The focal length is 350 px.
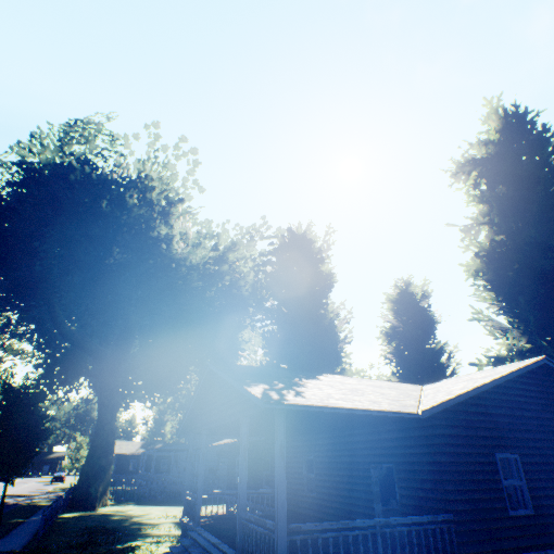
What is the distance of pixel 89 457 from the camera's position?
26732 millimetres

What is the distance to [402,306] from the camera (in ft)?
95.0

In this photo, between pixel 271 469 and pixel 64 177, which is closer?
pixel 271 469

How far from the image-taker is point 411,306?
28.5 meters

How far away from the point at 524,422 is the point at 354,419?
18.8 ft

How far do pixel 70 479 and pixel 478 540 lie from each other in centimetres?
7659

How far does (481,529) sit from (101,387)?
28977 mm

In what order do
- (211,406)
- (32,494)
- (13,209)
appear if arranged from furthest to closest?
(32,494)
(13,209)
(211,406)

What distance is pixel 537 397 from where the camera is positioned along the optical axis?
39.4 ft

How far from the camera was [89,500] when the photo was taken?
2447cm

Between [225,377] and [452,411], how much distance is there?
6891 millimetres

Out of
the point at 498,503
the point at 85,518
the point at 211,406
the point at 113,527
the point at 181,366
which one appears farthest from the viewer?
the point at 181,366

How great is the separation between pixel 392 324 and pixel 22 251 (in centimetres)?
2764

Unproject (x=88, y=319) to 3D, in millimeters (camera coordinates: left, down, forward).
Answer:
(11352, 2667, 20575)

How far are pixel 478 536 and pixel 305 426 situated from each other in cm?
579

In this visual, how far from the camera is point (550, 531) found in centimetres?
964

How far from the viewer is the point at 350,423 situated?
37.3ft

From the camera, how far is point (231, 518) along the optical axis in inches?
574

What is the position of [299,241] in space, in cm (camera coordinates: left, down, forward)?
(-164, -250, 2628)

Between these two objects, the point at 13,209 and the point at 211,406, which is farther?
the point at 13,209

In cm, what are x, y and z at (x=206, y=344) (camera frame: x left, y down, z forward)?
(575, 567, 2795)

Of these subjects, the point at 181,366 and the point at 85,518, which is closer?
the point at 85,518

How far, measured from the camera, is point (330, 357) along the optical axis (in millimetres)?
22591
